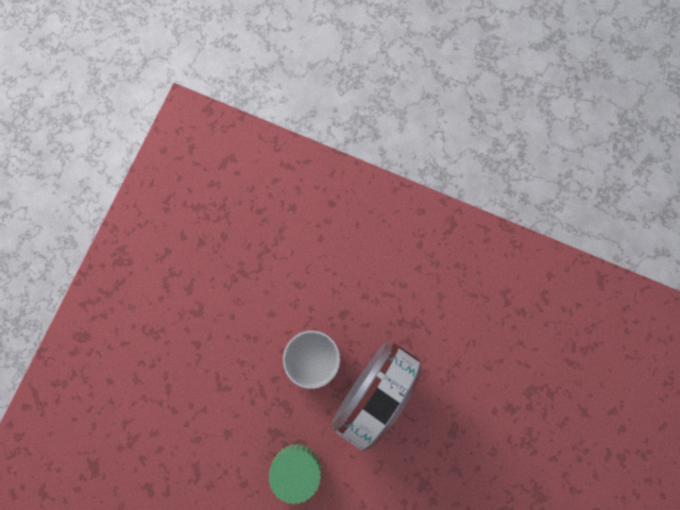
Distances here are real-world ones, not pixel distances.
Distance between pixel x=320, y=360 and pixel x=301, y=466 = 3.5 in
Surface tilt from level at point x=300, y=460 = 0 deg
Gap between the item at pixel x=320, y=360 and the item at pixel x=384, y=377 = 0.7 in
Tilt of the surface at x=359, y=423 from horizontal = 33 deg
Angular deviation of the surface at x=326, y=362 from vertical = 90 deg
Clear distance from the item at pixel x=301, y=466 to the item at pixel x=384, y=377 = 1.3 in
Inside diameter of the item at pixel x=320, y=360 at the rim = 1.8 in
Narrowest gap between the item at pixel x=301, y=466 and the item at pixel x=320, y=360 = 2.0 in
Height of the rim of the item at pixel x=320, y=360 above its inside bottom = 0.6 in
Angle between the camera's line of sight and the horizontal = 81 deg
